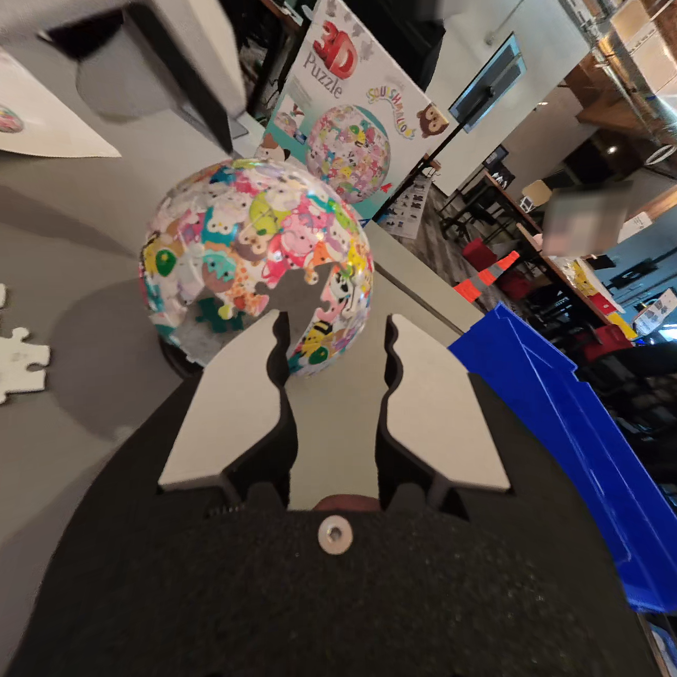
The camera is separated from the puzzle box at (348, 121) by 37 centimeters.
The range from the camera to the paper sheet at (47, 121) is 23 centimeters.
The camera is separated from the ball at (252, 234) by 11 centimeters.
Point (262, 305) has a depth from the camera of 12 centimeters.
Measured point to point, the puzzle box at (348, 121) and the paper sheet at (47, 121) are 30 centimeters apart.
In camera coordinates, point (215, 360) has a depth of 9 centimeters.
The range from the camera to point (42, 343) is 15 centimeters.
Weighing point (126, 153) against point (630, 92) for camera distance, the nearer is point (126, 153).
